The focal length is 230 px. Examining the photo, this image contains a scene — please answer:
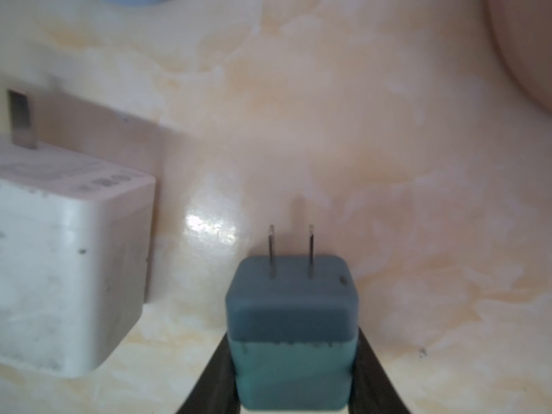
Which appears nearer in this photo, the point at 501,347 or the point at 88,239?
the point at 88,239

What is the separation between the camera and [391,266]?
0.089m

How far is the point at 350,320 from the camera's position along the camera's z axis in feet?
0.220

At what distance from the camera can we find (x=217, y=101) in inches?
3.06

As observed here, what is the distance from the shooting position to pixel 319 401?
0.247 ft

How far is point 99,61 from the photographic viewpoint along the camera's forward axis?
78 millimetres

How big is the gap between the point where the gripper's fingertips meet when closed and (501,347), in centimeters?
9.5

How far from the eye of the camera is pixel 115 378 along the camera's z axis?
0.118 m

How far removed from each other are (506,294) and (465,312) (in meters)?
0.017

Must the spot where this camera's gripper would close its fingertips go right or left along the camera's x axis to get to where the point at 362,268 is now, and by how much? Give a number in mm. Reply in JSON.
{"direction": "right", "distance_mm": 29}

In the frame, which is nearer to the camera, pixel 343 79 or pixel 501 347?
pixel 343 79

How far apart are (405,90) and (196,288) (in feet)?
0.340

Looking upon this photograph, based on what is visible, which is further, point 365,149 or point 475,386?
point 475,386

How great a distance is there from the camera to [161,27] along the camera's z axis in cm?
7.3

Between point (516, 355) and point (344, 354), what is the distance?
9.3 centimetres

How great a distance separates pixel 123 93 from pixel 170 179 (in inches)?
1.14

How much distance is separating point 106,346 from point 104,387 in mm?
66

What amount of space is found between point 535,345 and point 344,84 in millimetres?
134

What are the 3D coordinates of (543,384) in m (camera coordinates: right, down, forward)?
(0.126, 0.078, 0.099)

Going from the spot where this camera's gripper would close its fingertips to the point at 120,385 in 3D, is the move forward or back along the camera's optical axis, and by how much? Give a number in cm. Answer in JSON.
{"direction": "forward", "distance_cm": 2.5}

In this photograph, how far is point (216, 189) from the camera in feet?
0.283

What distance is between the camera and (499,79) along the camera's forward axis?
0.068 m

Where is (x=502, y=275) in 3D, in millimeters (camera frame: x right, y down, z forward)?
(91, 26, 86)

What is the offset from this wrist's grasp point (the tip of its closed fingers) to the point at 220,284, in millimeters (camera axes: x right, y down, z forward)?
(-28, -21, 4)

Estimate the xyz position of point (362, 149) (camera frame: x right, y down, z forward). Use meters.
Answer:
(0.030, -0.018, 0.078)
